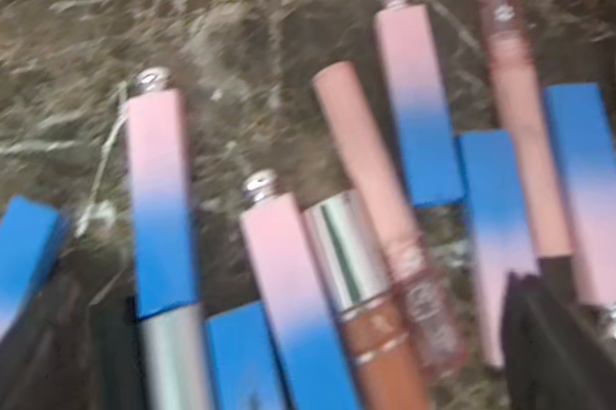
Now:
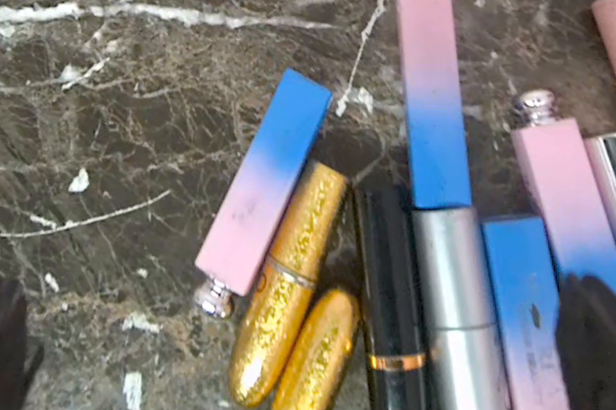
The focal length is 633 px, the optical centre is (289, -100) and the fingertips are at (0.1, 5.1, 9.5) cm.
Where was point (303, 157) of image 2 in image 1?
[28, 287]
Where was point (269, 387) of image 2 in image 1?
out of view
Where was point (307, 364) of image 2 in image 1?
out of view
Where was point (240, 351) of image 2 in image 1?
out of view
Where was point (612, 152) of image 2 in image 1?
[326, 220]
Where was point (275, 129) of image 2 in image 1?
out of view
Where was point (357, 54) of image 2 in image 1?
[98, 168]
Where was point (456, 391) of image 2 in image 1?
out of view
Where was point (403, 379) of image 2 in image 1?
out of view
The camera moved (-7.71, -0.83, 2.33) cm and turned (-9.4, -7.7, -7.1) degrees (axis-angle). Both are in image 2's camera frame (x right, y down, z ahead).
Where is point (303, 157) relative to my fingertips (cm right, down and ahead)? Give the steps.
In image 1: (28, 287)
Lens distortion: small
Without the rotation = (28, 287) rotated by (9.4, 7.7, 7.1) degrees = (104, 118)
Parallax in x = 104 - 303 = -199 px
Pixels from centre = 104 - 289 = -185 px
Depth = (focal length * move right - pixels from centre * move ahead) / parallax = (633 * (-7.71) - (-185) * 2.33) / (-199) = (-4880.43 - (-431.05)) / (-199) = -4449.38 / (-199) = 22.4 cm
Right of the camera ≈ 0.5 cm
Down from the camera ≈ 8.5 cm
Offset = (right, down, depth) - fingertips = (0.5, 8.5, 22.4) - (0.1, 5.1, 9.5) = (0.4, 3.4, 12.9) cm
Between the fingers? no
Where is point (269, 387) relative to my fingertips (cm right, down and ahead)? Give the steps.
In image 1: out of view, so can't triangulate
Depth ≈ 20.7 cm
Right of the camera ≈ -0.7 cm
Down from the camera ≈ 14.9 cm
Offset = (right, down, depth) - fingertips = (-0.7, 14.9, 20.7) - (0.1, 5.1, 9.5) = (-0.8, 9.8, 11.2) cm
Between the fingers? no
